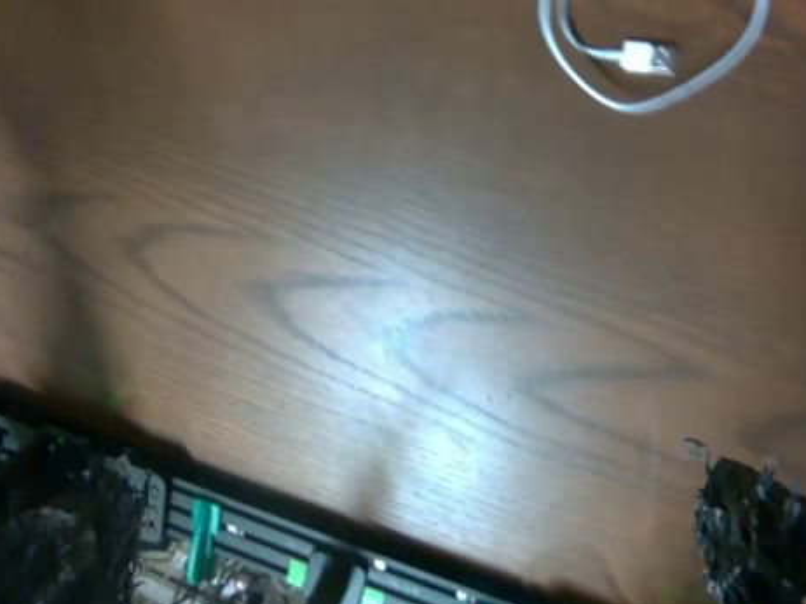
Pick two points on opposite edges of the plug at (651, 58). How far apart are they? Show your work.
True size ≈ 2.9 cm
Edges: (620, 56), (675, 60)
Size in the image = √((675 − 620)² + (60 − 56)²) = 55 px
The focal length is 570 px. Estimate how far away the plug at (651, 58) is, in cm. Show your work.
Distance = focal length × true size / size in the image = 570 × 2.9 / 55 = 30.1 cm
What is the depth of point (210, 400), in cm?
44.3
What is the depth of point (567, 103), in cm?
32.0
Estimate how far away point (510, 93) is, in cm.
32.6
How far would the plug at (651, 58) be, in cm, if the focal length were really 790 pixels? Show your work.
Distance = focal length × true size / size in the image = 790 × 2.9 / 55 = 41.7 cm
